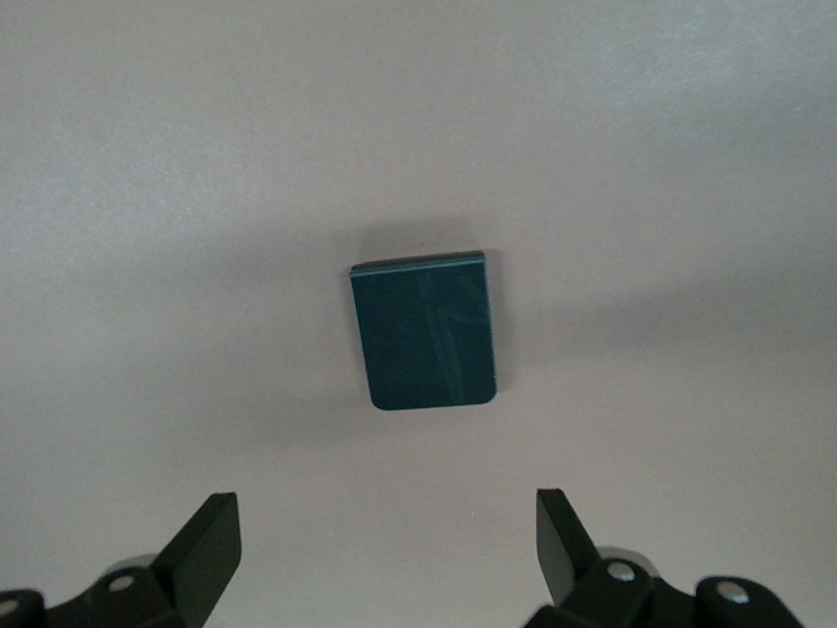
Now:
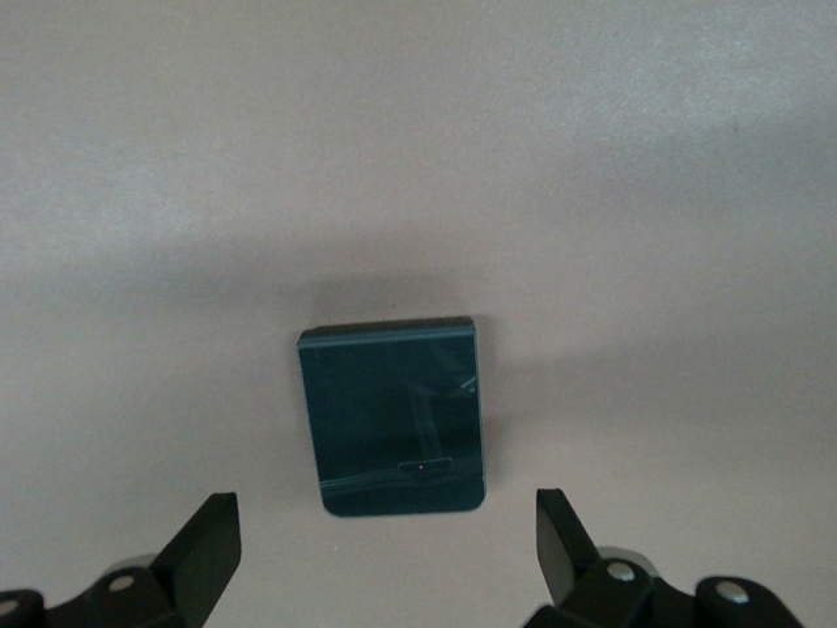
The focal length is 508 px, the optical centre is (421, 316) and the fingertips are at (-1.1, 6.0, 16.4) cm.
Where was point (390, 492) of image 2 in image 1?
[421, 390]
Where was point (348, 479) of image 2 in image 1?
[389, 381]
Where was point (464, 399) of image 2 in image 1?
[477, 316]
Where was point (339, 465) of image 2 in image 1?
[383, 369]
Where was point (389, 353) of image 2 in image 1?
[418, 280]
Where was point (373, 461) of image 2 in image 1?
[408, 365]
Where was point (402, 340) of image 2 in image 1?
[427, 269]
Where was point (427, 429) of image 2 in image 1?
[448, 340]
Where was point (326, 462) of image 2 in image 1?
[373, 366]
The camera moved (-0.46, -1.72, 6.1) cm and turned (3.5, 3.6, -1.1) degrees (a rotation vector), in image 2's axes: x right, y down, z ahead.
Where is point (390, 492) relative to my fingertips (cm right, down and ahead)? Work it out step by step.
In image 1: (421, 390)
Lens distortion: small
Without the rotation = (421, 390) rotated by (-3.5, -3.6, 1.1) degrees = (387, 422)
Shift in y = 422 - 492 = -70 px
Pixels from centre = 422 - 316 = 106 px
Depth = (focal length * move down - pixels from centre * move ahead) / shift = (508 * (-1.72) - 106 * 6.1) / (-70) = (-873.76 - 646.6) / (-70) = -1520.36 / (-70) = 21.7 cm
Right of the camera = (x - centre x) * depth / focal length = (390 - 421) * 21.7 / 508 = -1.3 cm
Down from the camera = (y - centre y) * depth / focal length = (492 - 316) * 21.7 / 508 = 7.5 cm
From the fingertips = (right, down, depth) - fingertips = (-1.3, 7.5, 21.7) - (-1.1, 6.0, 16.4) = (-0.2, 1.5, 5.3) cm
Between the fingers? no
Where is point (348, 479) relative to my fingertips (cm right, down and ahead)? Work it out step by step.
In image 1: (389, 381)
Lens distortion: small
Without the rotation = (389, 381) rotated by (-3.5, -3.6, 1.1) degrees = (355, 412)
Shift in y = 412 - 479 = -67 px
Pixels from centre = 412 - 316 = 96 px
Depth = (focal length * move down - pixels from centre * move ahead) / shift = (508 * (-1.72) - 96 * 6.1) / (-67) = (-873.76 - 585.6) / (-67) = -1459.36 / (-67) = 21.8 cm
Right of the camera = (x - centre x) * depth / focal length = (348 - 421) * 21.8 / 508 = -3.1 cm
Down from the camera = (y - centre y) * depth / focal length = (479 - 316) * 21.8 / 508 = 7.0 cm
From the fingertips = (right, down, depth) - fingertips = (-3.1, 7.0, 21.8) - (-1.1, 6.0, 16.4) = (-2.0, 1.0, 5.4) cm
Between the fingers? no
